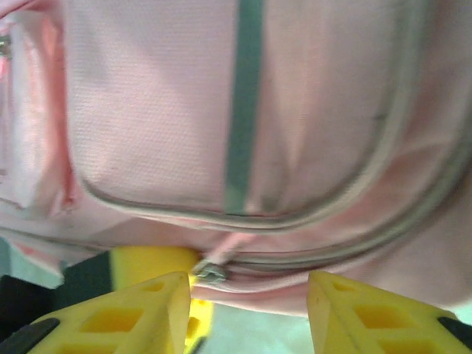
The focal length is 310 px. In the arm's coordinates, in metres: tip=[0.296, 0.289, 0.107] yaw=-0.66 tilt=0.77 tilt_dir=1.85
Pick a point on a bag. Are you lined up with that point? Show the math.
Bag: pixel (287, 129)
Going straight down, the gripper lands at: (305, 256)
Gap right in the picture ≈ 0.002 m
Gap up in the picture ≈ 0.050 m
Picture right, in the arm's axes = (cos(yaw), sin(yaw)) = (cos(-0.66), sin(-0.66)) = (0.790, -0.613)
Picture up, in the arm's axes = (-sin(yaw), cos(yaw)) = (0.613, 0.790)
Move = gap right * picture right + gap up * picture up = 0.002 * (0.790, -0.613) + 0.050 * (0.613, 0.790) = (0.032, 0.038) m
Target = tip + move = (0.296, 0.289) + (0.032, 0.038) = (0.328, 0.327) m
Distance to move = sqrt(0.032^2 + 0.038^2) = 0.050 m
Lined up (within 0.02 m)? 0.050 >= 0.02, so no
